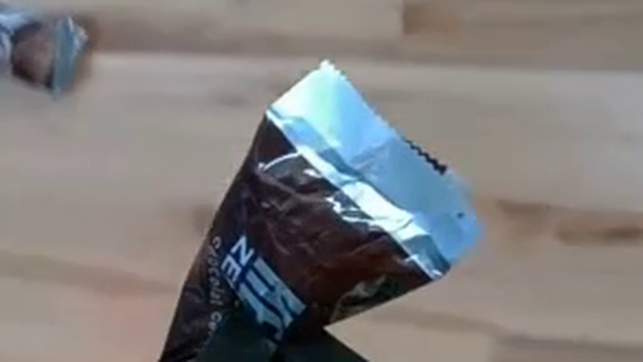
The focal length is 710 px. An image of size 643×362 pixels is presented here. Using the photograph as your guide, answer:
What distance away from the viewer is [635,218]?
252 mm

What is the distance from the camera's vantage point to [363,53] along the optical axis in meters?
0.256

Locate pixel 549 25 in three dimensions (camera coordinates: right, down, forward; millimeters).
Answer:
(71, -49, 245)

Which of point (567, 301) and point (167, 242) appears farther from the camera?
point (167, 242)

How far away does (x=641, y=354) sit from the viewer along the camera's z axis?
26.0 cm

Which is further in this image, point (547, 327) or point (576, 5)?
point (547, 327)

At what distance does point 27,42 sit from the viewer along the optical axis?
0.862 feet

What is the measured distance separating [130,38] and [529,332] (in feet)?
0.598

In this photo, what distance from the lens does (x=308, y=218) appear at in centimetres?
9.6

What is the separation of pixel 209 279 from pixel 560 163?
175mm

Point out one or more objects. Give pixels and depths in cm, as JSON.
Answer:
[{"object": "dark brown candy bar", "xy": [310, 253], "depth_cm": 9.6}, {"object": "table", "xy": [635, 154], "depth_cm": 24.8}]

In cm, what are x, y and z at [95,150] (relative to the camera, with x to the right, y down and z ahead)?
(-9.2, -1.3, 27.8)

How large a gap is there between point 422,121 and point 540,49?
0.043m

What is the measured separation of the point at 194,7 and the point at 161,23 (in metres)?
0.014

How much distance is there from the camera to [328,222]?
3.76 inches

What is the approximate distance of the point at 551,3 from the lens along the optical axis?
244 mm

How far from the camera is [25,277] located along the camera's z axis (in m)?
0.295
